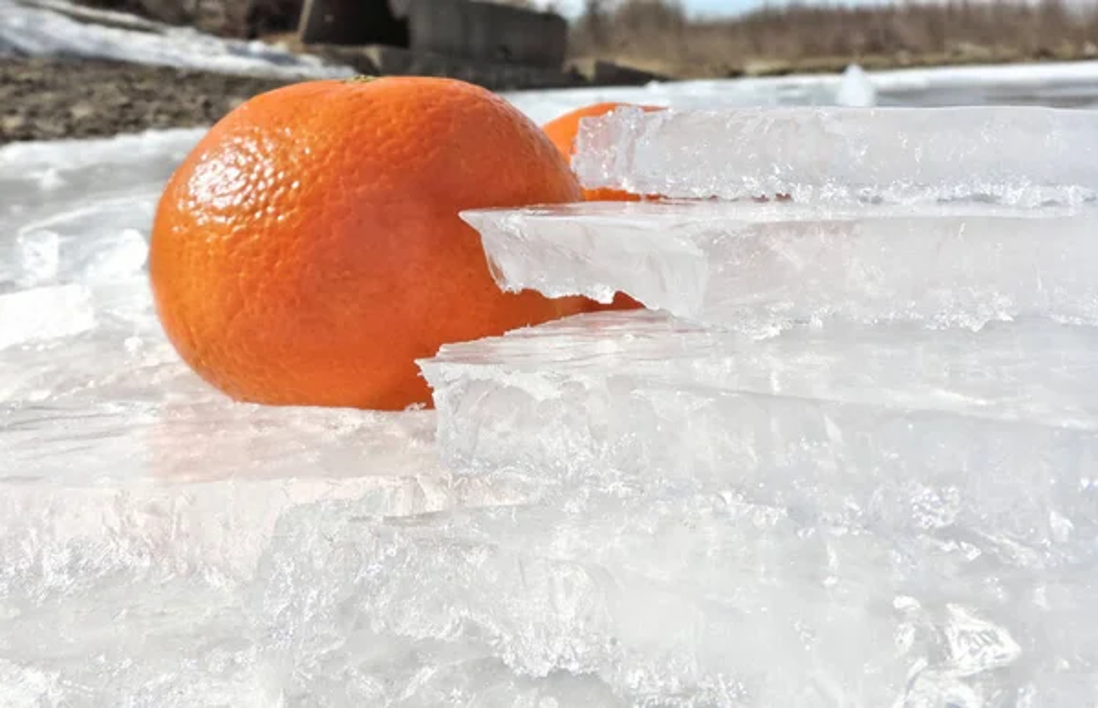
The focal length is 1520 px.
Is the ripe mandarin orange at pixel (x=344, y=238)'s width under 30 mm?
(A) Yes
(B) No
B
How far away from the viewer does the ripe mandarin orange at pixel (x=344, y=238) sit?
(A) 233 mm
(B) 130 mm
A
